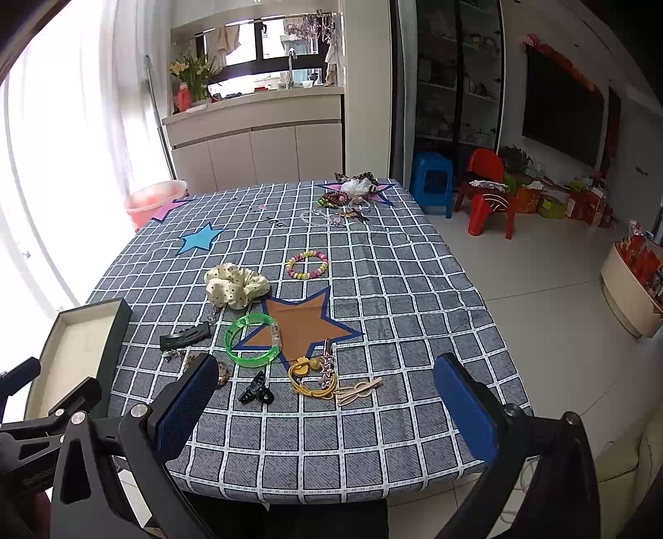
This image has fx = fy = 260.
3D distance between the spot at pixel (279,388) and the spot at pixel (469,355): 9.3 inches
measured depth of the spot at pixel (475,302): 13.4 inches
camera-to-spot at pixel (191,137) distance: 50.7 inches
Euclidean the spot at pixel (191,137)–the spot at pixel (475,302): 68.5 inches
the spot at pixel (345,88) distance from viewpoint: 44.4 inches
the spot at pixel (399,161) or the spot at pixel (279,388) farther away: The spot at pixel (399,161)
